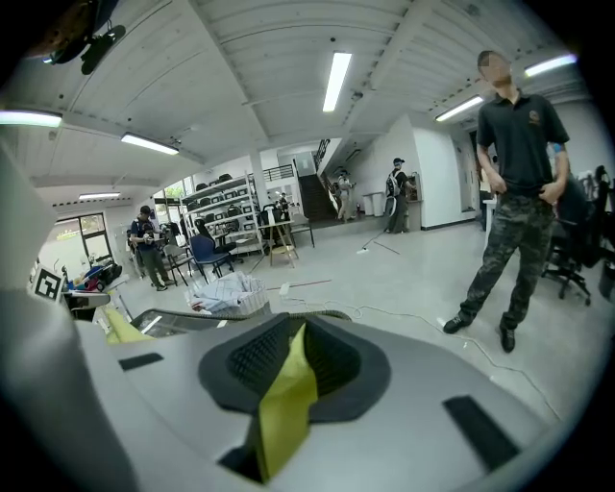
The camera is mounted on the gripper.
Input: How far is the spot at pixel <243, 241> from where the picture was taken?
[a] 32ft
[b] 17ft
[c] 9ft
Output: [c]
Input: Of the two, the spot at pixel <420, 143> and the spot at pixel <375, 128>, which is closest to the camera?
[a] the spot at pixel <420, 143>
[b] the spot at pixel <375, 128>
Output: [a]
Input: So how far away from us is the spot at pixel <229, 124> in this picture?
[a] 4ft
[b] 20ft
[c] 7ft
[d] 12ft
Output: [c]
Input: Verify: the spot at pixel <407, 254> has smaller depth from the camera than the spot at pixel <422, 336>.
[a] Yes
[b] No
Output: [b]
